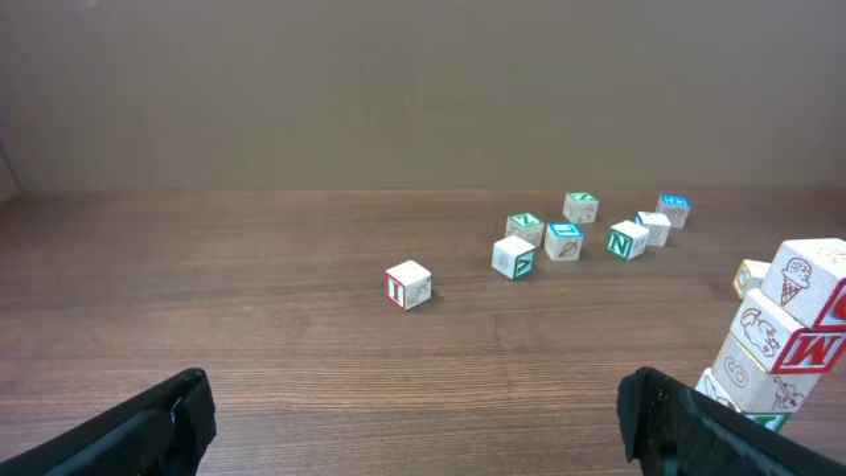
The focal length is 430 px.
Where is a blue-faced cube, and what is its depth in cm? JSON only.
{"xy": [565, 236], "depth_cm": 45.2}
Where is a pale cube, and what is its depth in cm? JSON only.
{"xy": [803, 283], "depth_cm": 19.9}
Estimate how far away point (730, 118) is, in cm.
59.8
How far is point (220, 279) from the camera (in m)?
0.424
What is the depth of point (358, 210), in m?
0.560
